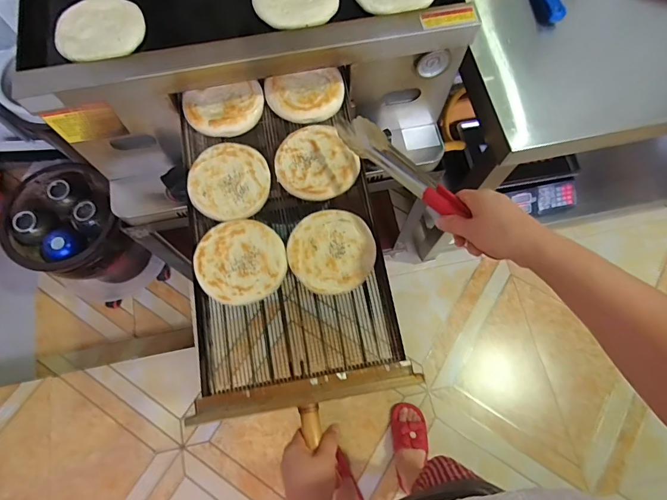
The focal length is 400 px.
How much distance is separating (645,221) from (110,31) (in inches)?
63.49

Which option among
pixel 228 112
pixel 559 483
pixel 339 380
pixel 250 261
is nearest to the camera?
pixel 339 380

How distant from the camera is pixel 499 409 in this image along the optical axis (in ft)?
4.216

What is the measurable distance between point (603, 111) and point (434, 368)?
1063mm

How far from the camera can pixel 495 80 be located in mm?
1235

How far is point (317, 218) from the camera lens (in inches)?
23.68

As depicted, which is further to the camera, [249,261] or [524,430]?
[524,430]

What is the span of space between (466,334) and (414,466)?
0.451m

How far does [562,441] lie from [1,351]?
192.6 cm

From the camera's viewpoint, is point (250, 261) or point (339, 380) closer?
point (339, 380)

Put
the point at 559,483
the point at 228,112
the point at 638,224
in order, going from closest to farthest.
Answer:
the point at 228,112, the point at 559,483, the point at 638,224

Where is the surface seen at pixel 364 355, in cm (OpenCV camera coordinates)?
(4.5, 15.0, 57.4)

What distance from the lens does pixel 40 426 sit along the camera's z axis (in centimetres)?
124.2

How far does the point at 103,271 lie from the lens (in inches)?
48.06

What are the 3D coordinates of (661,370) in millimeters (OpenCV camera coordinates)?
(270, 99, 332)

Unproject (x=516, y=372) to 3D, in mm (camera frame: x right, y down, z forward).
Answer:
(602, 404, 1326)

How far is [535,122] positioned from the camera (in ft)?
5.565

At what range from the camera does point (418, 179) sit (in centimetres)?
52.1

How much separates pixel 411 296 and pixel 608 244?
27.30 inches

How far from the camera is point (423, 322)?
134.5 centimetres

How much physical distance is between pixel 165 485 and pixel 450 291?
3.520 feet

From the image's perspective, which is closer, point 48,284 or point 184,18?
point 184,18

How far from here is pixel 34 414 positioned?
4.106 ft
